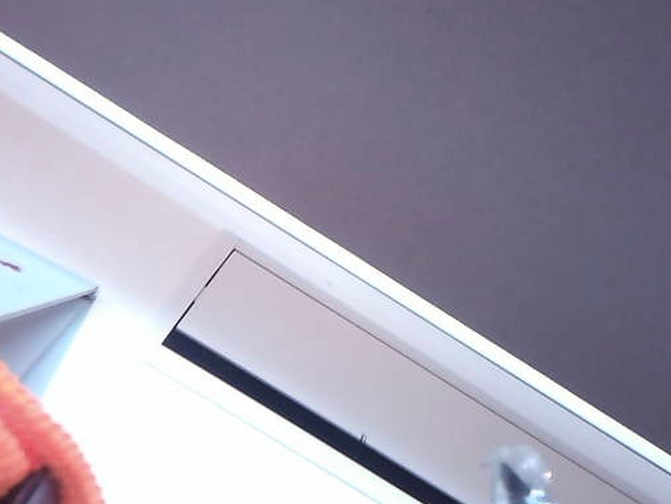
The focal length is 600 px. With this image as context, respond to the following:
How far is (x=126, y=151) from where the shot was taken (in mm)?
403

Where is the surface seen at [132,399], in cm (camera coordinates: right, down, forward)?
(-9.5, 6.9, 28.3)

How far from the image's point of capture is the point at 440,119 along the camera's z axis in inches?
13.14

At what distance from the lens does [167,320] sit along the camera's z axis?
1.061ft

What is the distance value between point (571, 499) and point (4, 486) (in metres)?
0.376

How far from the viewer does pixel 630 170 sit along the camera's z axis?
322 millimetres

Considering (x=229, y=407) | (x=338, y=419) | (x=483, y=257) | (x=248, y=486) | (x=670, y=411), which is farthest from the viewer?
(x=670, y=411)

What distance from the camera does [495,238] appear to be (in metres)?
0.369

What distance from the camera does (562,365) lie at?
41.5 centimetres

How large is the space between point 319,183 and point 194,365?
5.45 inches

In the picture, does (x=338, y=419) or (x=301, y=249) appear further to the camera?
(x=301, y=249)

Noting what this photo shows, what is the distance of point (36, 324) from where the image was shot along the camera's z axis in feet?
0.909

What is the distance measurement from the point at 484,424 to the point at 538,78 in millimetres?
215

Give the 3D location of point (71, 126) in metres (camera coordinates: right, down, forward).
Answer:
(-0.174, -0.082, 0.394)

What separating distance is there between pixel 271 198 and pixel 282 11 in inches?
4.80

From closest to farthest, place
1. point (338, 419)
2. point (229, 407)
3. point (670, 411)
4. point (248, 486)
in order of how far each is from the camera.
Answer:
1. point (248, 486)
2. point (229, 407)
3. point (338, 419)
4. point (670, 411)

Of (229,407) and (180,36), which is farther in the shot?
(180,36)

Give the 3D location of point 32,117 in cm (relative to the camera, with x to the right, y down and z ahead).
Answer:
(-19.4, -8.6, 38.3)

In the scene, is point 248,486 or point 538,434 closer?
point 248,486

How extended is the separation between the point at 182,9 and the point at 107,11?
4.9 cm

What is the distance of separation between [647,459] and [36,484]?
0.470 m

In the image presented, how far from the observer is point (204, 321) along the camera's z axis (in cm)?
33.4

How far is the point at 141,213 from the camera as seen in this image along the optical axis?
0.369 metres
